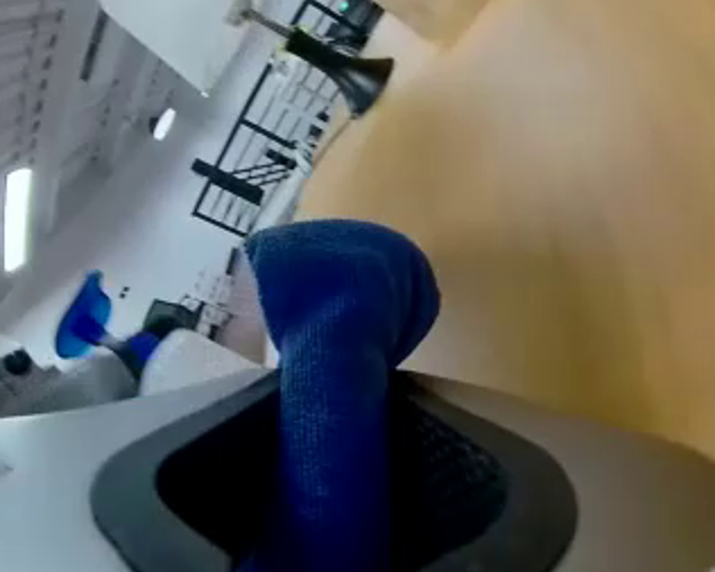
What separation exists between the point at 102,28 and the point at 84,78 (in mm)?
575

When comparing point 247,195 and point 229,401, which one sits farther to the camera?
point 247,195

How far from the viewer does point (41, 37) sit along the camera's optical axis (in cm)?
171.6

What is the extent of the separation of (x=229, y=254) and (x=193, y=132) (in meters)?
1.72

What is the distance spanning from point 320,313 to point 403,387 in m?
0.03

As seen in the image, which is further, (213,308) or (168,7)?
(213,308)

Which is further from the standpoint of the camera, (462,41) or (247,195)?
(247,195)

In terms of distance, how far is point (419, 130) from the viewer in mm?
262

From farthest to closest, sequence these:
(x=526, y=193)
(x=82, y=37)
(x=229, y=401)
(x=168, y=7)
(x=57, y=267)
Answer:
(x=57, y=267) → (x=82, y=37) → (x=168, y=7) → (x=526, y=193) → (x=229, y=401)

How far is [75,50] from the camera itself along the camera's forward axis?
207.5 cm

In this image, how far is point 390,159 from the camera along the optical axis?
291 millimetres

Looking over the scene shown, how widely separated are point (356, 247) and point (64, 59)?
389.8 centimetres

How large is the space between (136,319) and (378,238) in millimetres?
4641

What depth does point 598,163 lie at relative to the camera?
0.12 m

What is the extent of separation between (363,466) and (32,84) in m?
3.92

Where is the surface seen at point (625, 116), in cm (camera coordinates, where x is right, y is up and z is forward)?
(11.6, 6.5, 11.2)

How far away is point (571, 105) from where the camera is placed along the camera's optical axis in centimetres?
13.8

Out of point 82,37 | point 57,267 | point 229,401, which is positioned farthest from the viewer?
point 57,267

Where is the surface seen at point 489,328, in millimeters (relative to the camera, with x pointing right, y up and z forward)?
(59, -20, 151)

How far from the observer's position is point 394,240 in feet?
0.34

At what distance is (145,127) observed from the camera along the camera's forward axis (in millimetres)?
3705

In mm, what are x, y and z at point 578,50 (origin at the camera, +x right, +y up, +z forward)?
(122, 119, 138)

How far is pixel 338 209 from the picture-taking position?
1.174ft
